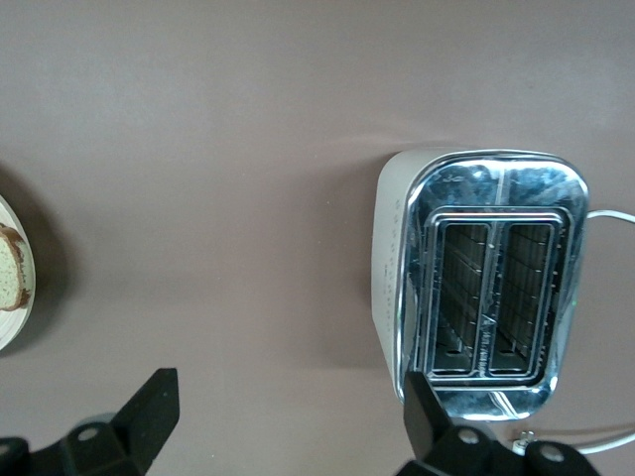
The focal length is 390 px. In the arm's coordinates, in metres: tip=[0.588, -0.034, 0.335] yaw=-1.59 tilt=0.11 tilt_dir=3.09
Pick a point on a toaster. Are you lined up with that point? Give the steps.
Toaster: at (479, 228)
Where the gripper would land: (309, 227)
Gap right in the image ≈ 0.147 m
Gap up in the image ≈ 0.030 m
Image right, in the arm's axes = (cos(yaw), sin(yaw)) = (cos(-1.59), sin(-1.59)) = (-0.019, -1.000)
Image up, in the arm's axes = (-sin(yaw), cos(yaw)) = (1.000, -0.019)
Move = gap right × image right + gap up × image up = 0.147 × (-0.019, -1.000) + 0.030 × (1.000, -0.019) = (0.027, -0.148) m
New position = tip + move = (0.588, -0.034) + (0.027, -0.148) = (0.615, -0.182) m
Length of the move = √(0.027² + (-0.148)²) = 0.150 m
Lined up (within 0.02 m)? 0.150 ≥ 0.02, so no
